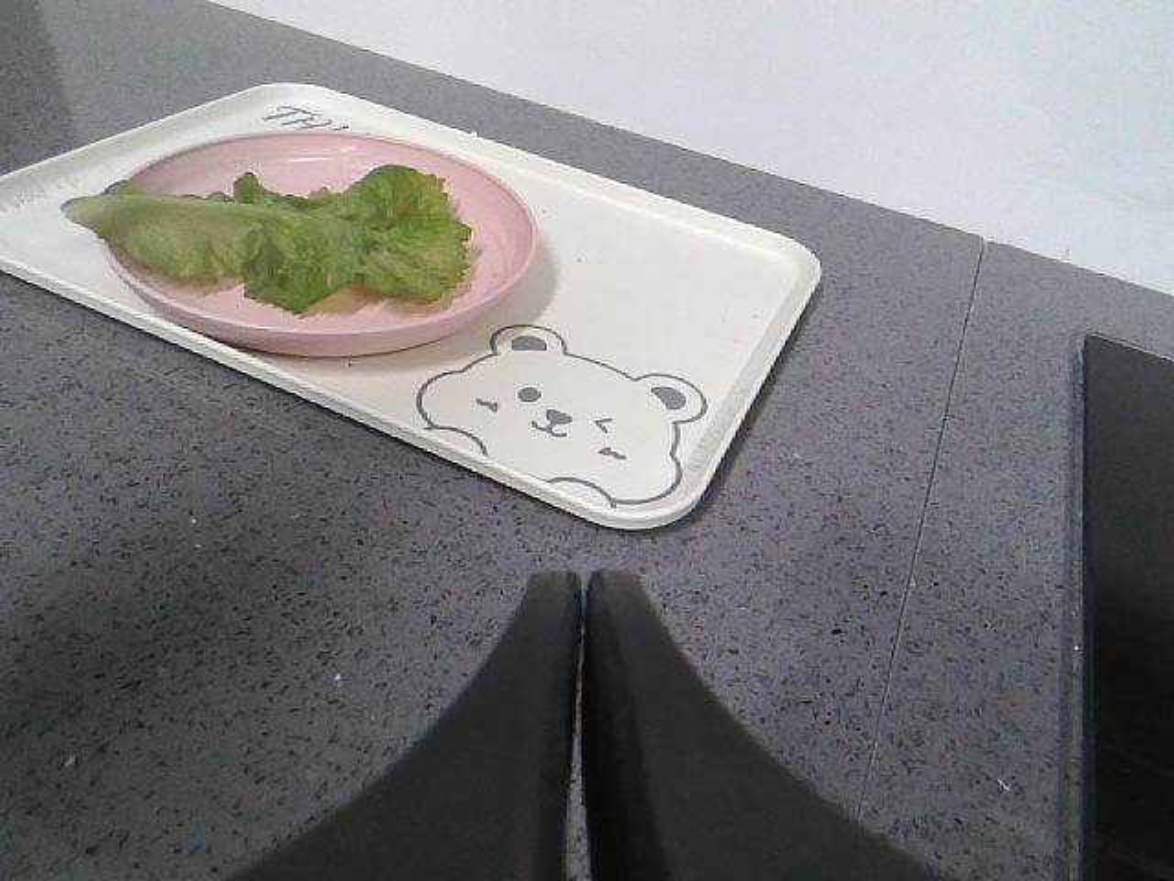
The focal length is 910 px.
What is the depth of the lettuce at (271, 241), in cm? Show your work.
True size ≈ 15.5 cm
Edge pixels: (126, 250), (470, 231)
Apparent size = √((470 - 126)² + (250 - 231)²) = 345 px
Distance from the camera = focal length × true size / apparent size = 910 × 15.5 / 345 = 40.9 cm
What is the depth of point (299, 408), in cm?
36.8
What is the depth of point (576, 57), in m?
0.662
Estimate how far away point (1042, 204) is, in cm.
58.6
